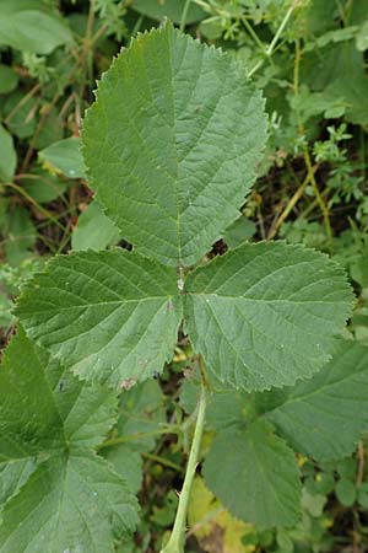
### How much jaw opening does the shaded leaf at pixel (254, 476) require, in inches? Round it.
2 inches.

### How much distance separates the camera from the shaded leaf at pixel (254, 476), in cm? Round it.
49 centimeters.

